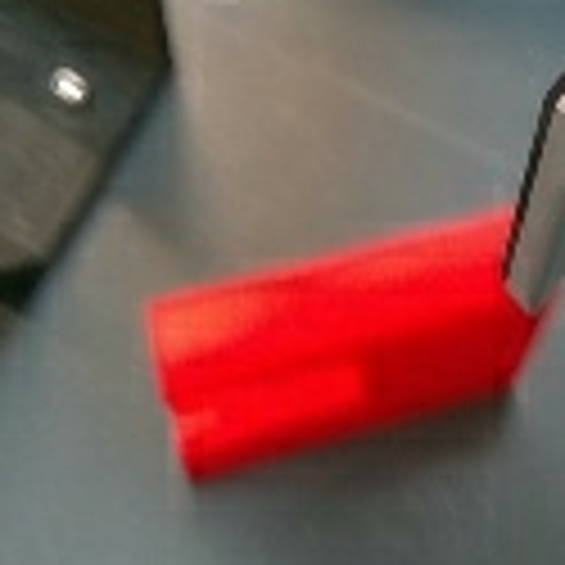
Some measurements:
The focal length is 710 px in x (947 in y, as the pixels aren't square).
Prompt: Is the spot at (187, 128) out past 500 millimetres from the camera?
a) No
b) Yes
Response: a

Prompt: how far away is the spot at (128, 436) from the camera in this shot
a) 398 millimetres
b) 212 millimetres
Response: b

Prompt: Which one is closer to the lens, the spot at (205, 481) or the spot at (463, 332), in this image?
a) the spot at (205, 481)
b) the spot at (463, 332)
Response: b

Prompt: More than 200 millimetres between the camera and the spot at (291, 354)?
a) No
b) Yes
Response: a

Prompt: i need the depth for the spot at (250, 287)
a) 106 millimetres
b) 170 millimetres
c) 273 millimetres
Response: b

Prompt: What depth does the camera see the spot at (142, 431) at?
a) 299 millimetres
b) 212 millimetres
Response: b

